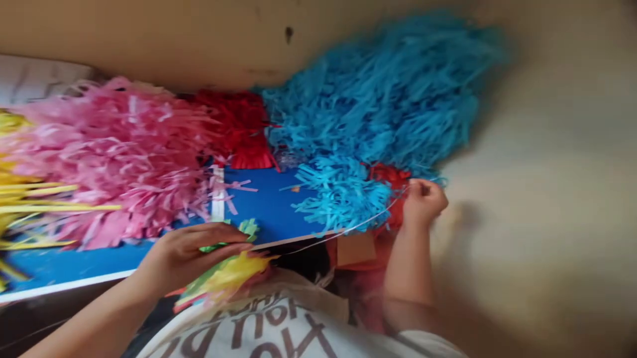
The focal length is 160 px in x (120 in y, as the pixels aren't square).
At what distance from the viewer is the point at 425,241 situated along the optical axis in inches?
12.26

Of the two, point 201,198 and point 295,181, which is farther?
point 295,181

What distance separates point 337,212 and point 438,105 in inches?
15.51

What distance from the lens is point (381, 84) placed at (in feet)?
1.069

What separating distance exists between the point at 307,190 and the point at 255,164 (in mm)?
166

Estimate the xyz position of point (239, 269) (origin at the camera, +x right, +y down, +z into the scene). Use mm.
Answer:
(-148, 216, 280)

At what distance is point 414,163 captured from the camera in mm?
458

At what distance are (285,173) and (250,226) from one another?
0.191 m

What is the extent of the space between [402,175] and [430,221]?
0.714ft

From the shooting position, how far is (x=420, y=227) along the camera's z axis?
30.8 cm

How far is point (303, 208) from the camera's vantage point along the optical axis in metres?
0.396

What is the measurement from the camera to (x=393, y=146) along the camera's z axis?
1.393 ft

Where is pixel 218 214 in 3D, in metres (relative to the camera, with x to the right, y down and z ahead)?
(-0.225, 0.104, 0.340)

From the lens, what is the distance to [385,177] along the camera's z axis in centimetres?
48.9

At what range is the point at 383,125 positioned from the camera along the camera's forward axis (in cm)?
37.2

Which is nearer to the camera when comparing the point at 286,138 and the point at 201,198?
the point at 201,198

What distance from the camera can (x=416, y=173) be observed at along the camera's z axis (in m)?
0.481

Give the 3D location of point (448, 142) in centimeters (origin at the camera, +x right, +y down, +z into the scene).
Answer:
(31.6, -12.2, 39.3)

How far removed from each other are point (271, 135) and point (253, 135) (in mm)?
46

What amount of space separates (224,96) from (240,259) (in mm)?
557
